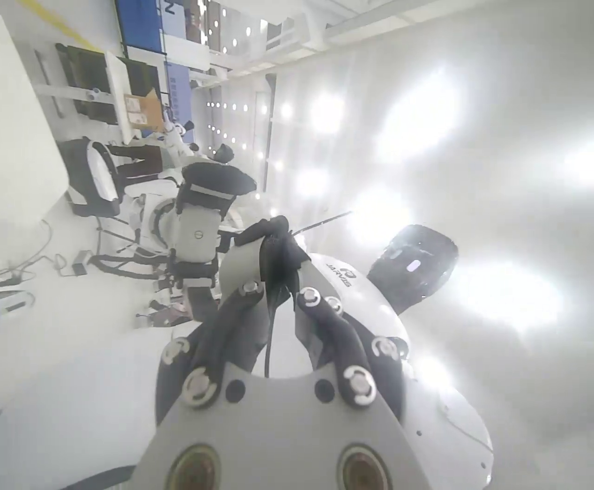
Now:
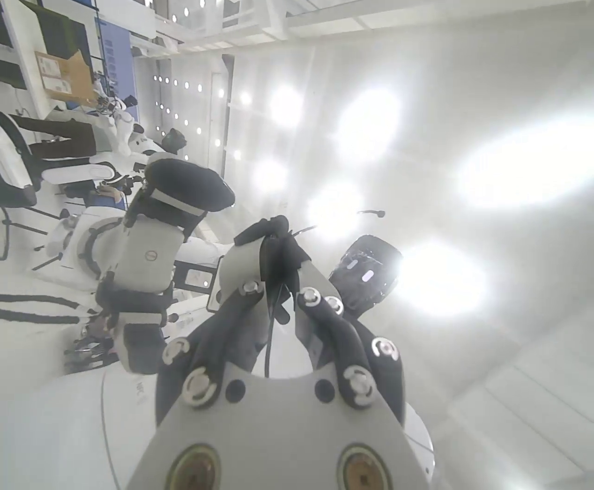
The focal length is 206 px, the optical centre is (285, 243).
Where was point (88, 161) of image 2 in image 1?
[157, 177]
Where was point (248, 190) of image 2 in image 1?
[289, 197]
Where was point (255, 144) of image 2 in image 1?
[295, 153]
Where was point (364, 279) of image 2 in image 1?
[410, 269]
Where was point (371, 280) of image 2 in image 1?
[417, 270]
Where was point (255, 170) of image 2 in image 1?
[296, 178]
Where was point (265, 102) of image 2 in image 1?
[305, 112]
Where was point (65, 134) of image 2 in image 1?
[140, 156]
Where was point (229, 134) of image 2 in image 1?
[271, 146]
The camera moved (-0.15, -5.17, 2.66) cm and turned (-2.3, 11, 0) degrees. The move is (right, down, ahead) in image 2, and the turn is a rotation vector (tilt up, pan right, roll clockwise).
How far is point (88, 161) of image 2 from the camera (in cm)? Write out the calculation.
Same point in image 1: (157, 177)
Lens distortion: small
Without the rotation = (157, 177) rotated by (2.3, -11, 0) degrees = (91, 156)
Shift in y = 156 - 161 = -5 px, too small to triangulate
Estimated depth: about 178.1 cm
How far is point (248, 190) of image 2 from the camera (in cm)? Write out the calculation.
Same point in image 1: (289, 197)
Lens distortion: small
Without the rotation = (289, 197) rotated by (2.3, -11, 0) degrees = (249, 187)
Shift in y = 187 - 190 = -3 px, too small to triangulate
Estimated depth: about 531.1 cm
